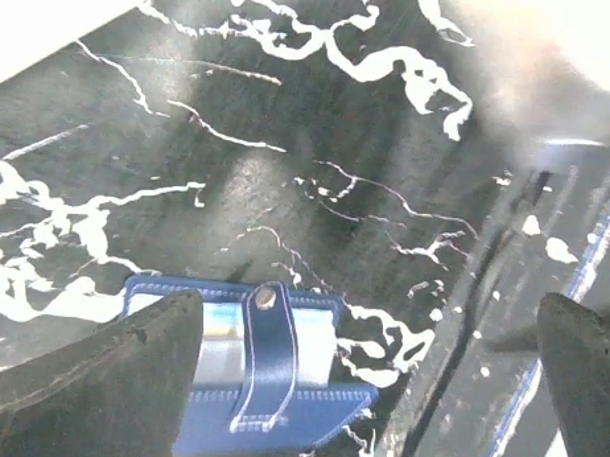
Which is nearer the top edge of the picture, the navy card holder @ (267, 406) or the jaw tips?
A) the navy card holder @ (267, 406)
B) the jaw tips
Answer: B
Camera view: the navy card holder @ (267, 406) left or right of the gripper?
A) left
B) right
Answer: A
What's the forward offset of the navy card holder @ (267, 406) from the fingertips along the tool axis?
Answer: 1.2 centimeters.
